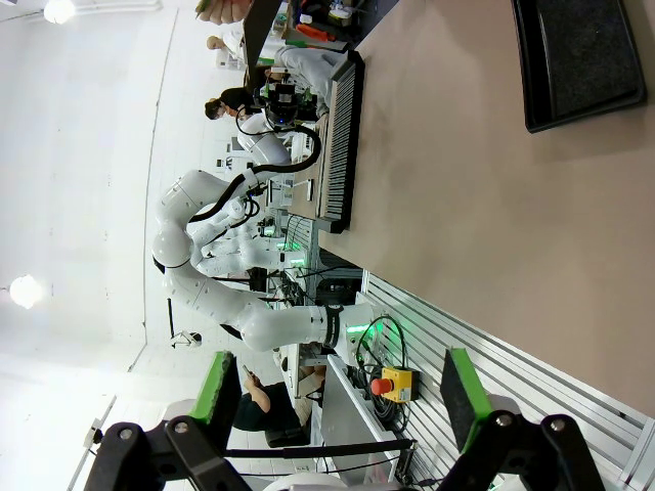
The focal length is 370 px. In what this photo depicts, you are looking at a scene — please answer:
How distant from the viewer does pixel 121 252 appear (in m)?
4.76

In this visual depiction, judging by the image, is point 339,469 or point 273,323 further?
point 339,469

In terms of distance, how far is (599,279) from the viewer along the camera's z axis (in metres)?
0.25

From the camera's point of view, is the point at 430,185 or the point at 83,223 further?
the point at 83,223

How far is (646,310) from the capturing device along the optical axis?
0.20 meters

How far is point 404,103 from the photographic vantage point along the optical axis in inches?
25.13

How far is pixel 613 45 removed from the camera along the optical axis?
0.660 ft

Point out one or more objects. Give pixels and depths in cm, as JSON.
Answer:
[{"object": "tray", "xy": [579, 61], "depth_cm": 24.3}, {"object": "rack", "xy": [343, 142], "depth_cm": 93.7}, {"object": "table", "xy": [462, 204], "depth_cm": 45.8}]

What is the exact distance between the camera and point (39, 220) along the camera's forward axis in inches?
169.55

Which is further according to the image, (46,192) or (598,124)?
(46,192)

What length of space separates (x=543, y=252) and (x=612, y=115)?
14.8 centimetres

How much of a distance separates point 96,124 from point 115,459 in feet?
18.56

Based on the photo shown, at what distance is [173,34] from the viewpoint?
4267mm

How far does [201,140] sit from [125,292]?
2482mm

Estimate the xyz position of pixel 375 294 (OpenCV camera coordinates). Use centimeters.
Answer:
(13.8, 11.8, 109.9)

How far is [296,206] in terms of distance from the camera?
2.66 meters

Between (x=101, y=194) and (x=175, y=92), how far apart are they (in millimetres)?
1787

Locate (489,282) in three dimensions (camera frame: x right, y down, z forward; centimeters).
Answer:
(18.4, 3.2, 39.5)
